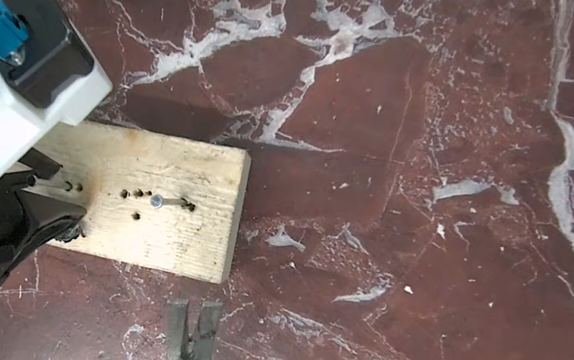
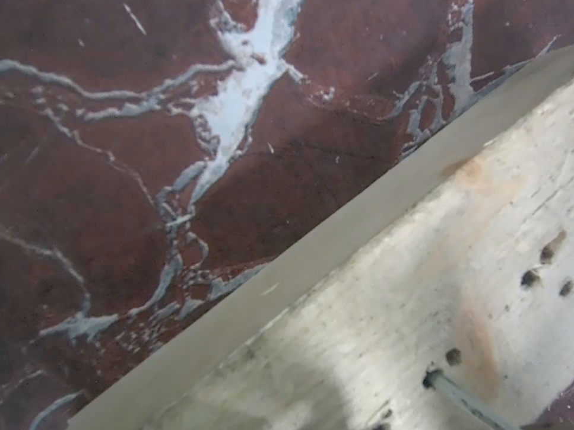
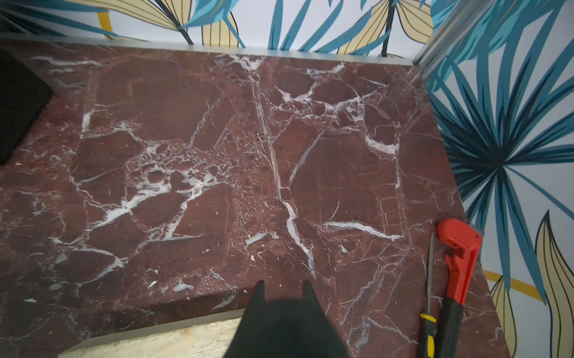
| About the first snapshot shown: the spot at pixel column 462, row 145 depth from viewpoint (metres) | 0.341 |
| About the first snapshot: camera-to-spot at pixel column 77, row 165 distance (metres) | 0.300 |
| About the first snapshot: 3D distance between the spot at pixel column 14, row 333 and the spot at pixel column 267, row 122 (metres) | 0.239 |
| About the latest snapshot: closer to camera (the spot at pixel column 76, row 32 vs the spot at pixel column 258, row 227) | spot at pixel column 258, row 227 |
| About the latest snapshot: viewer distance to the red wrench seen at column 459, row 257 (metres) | 0.298 |
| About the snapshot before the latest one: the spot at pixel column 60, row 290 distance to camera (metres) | 0.119 |
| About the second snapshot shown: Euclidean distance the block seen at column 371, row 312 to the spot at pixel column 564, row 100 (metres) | 0.080 |
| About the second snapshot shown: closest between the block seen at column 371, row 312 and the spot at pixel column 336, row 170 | block seen at column 371, row 312 |
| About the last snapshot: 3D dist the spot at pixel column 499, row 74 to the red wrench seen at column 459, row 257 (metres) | 0.292 |
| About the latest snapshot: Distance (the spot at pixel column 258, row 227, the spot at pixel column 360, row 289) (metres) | 0.171 |
